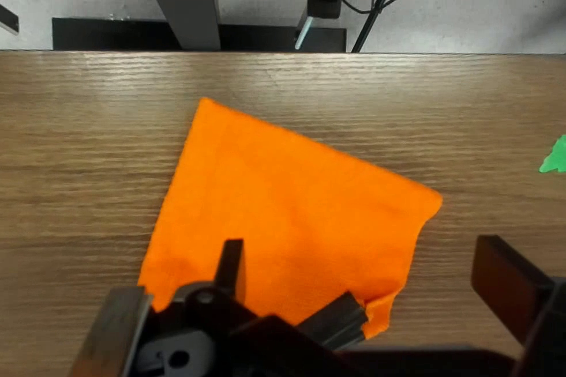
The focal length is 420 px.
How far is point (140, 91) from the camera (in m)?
0.26
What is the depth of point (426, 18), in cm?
97.6
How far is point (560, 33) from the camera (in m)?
1.01
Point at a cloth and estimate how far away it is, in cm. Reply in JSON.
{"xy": [328, 215], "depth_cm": 27.4}
